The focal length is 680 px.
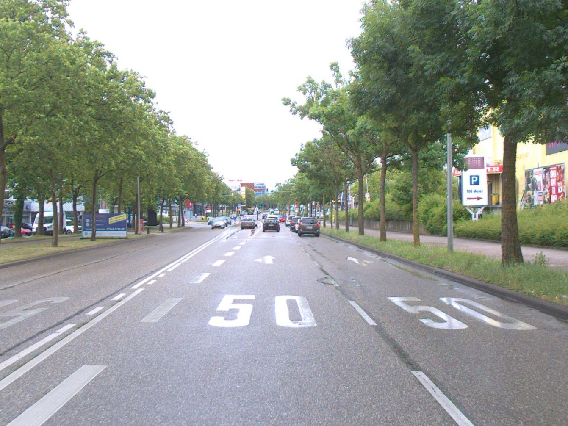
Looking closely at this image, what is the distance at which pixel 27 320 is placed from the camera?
33.7 feet

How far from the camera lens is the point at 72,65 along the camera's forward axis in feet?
94.7

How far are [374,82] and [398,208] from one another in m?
43.4

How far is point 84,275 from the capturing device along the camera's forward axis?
18.9m

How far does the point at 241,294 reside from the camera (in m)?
13.4

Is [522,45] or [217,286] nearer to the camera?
[522,45]

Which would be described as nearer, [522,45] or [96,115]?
[522,45]

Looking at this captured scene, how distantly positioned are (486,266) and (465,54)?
501 centimetres

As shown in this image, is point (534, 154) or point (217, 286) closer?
point (217, 286)

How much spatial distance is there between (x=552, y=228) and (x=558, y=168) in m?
21.8

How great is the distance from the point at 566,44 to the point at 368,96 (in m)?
4.74

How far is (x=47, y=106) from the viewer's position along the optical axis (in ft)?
87.8

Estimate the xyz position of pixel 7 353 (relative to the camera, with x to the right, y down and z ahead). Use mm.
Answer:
(-3097, 1500, 7677)

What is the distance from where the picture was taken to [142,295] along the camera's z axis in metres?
13.3

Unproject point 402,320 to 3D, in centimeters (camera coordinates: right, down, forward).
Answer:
(179, 155, 1030)

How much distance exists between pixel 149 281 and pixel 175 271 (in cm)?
335

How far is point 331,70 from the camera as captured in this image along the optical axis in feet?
147

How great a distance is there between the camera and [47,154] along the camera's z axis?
38926mm

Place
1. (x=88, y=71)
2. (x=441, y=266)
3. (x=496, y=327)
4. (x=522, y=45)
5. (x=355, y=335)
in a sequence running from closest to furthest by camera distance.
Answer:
(x=355, y=335), (x=496, y=327), (x=522, y=45), (x=441, y=266), (x=88, y=71)

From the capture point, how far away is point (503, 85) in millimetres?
15792

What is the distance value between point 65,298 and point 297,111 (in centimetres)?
3226

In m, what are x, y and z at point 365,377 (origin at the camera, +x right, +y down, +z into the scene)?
(0.78, 1.51, 6.56)

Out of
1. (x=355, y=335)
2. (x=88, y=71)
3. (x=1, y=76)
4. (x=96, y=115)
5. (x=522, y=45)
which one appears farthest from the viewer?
(x=96, y=115)
